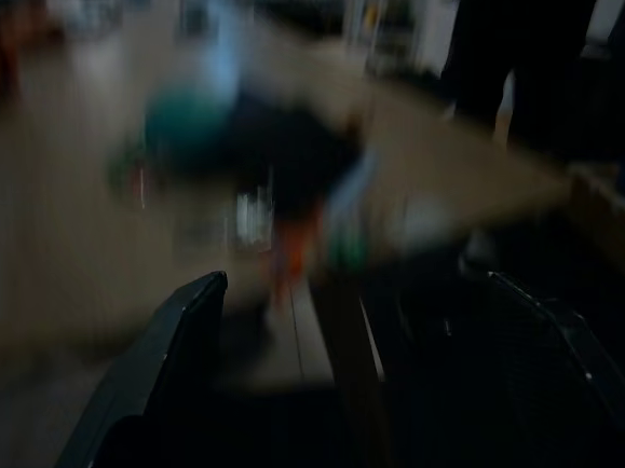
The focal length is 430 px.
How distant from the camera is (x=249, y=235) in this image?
0.829 ft

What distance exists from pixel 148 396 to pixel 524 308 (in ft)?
0.242

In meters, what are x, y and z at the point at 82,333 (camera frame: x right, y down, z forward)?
(-0.106, 0.046, 0.199)

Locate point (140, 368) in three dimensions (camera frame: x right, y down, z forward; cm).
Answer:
(-2.8, 2.2, 7.0)

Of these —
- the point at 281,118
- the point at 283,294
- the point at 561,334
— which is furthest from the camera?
the point at 281,118

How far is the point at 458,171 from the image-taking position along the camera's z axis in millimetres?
326

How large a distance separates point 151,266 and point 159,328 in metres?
0.166

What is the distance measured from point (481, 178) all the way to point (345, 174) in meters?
0.103

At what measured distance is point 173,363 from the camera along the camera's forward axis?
0.073 metres

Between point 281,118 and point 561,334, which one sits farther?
point 281,118

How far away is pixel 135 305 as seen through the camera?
0.690 ft

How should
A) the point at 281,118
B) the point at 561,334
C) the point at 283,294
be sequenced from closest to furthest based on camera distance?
1. the point at 561,334
2. the point at 283,294
3. the point at 281,118

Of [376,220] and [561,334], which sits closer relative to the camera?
[561,334]

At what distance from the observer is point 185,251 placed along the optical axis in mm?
242

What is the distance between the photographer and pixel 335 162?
0.310m

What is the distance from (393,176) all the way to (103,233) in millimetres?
198

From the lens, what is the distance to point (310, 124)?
1.048 feet

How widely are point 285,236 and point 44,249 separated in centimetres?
13.6

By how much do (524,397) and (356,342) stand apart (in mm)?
385

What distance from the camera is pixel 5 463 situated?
779 millimetres

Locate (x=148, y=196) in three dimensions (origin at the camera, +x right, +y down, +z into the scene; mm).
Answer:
(-108, -24, 287)

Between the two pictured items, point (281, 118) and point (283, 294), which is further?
point (281, 118)

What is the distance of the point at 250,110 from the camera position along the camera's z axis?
1.057 ft
